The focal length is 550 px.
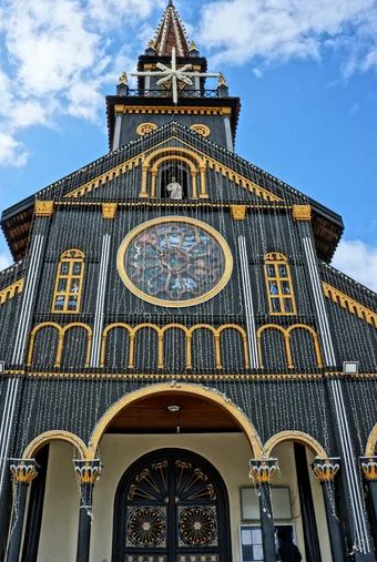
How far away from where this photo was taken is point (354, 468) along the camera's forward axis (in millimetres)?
12237

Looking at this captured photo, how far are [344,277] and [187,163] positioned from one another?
6.52 metres

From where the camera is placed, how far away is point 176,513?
14.6 metres

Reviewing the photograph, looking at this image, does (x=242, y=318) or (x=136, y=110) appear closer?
(x=242, y=318)

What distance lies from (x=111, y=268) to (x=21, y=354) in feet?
11.3

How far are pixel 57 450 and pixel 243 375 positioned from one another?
5.81m

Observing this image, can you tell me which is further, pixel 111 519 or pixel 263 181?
pixel 263 181

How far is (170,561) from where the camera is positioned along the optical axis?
1394 cm

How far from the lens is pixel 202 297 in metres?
14.7

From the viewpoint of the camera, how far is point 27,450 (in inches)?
477

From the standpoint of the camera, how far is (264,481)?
40.3 ft

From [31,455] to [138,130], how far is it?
15.6 m

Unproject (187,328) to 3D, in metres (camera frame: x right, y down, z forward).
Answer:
(-0.02, 1.23, 14.09)

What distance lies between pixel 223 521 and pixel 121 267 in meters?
7.32

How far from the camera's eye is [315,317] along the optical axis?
47.3 ft

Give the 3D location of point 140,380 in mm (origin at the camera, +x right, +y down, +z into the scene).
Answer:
(-1158, 2393, 13116)

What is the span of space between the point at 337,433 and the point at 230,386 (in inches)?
105

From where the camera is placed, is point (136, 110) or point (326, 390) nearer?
point (326, 390)

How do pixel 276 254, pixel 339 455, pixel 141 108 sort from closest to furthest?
pixel 339 455, pixel 276 254, pixel 141 108

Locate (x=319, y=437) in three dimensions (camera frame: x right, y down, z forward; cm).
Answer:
(302, 360, 1267)

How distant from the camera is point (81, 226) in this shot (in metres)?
16.1

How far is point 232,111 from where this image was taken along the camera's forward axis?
972 inches

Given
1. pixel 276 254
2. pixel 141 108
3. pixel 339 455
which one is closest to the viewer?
pixel 339 455
